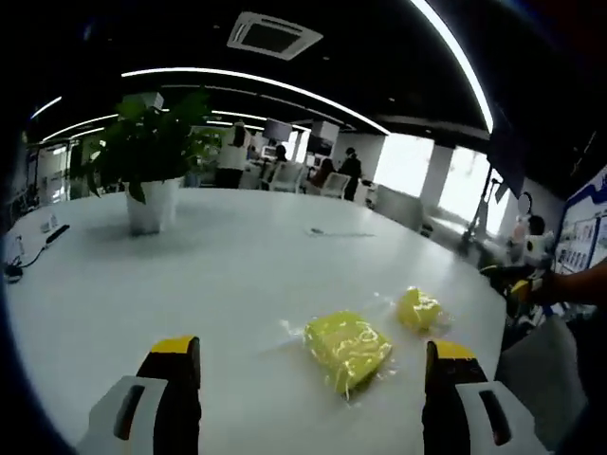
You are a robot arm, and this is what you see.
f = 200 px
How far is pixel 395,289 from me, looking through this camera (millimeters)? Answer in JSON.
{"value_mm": 400}
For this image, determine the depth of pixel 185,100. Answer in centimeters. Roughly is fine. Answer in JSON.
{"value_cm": 27}
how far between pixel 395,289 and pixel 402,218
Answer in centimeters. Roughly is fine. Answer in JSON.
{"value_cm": 138}
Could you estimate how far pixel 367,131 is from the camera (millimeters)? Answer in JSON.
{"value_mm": 5435}
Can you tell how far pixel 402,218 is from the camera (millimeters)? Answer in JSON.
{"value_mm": 1598}
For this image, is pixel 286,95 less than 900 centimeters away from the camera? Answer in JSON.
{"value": true}
